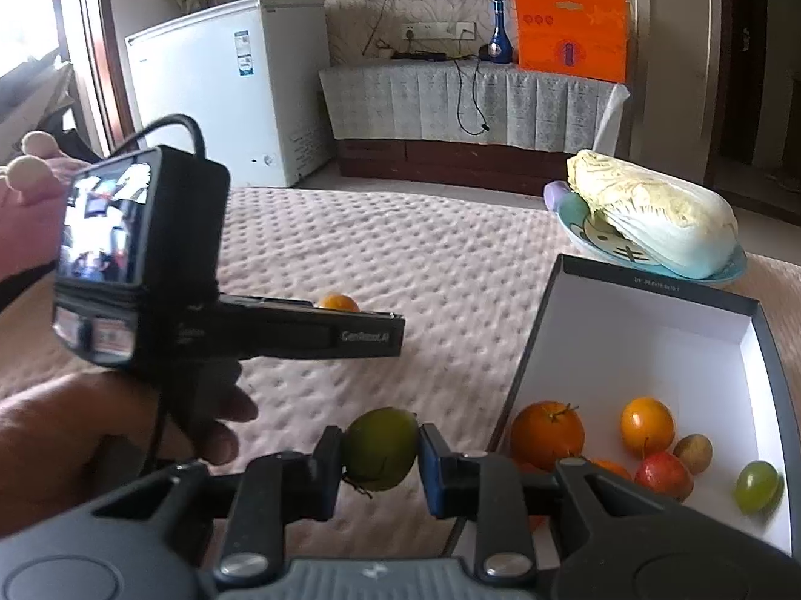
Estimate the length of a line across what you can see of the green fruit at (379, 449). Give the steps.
Actual size ≈ 2.4 cm
Endpoints: (379, 408), (379, 490)
Apparent size = 490 - 408 = 82 px
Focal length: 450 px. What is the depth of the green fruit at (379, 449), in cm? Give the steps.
Depth = focal length × actual size / apparent size = 450 × 2.4 / 82 = 13.2 cm
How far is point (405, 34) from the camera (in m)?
1.815
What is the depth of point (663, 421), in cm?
19.9
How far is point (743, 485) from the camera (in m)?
0.169
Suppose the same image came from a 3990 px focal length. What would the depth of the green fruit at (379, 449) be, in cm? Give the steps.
Depth = focal length × actual size / apparent size = 3990 × 2.4 / 82 = 116.8 cm
